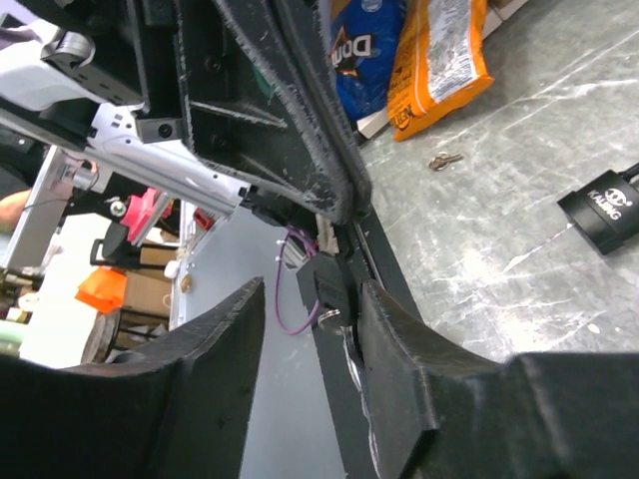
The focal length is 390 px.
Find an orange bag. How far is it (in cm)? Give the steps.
Position in the image: (101, 291)
Edge pixels: (86, 280), (123, 299)
Span in the image = √((123 − 86)² + (299 − 280)²) = 42 px
Actual span ≈ 23.1 cm
Depth = focal length × actual span / span in the image = 390 × 23.1 / 42 = 214.5 cm
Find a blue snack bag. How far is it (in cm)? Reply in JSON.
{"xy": [364, 25], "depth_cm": 58.7}
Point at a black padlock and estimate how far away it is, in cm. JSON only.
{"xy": [602, 210], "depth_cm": 30.8}
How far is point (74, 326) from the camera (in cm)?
221.3
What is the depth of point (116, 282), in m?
2.267
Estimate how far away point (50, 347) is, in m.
2.100
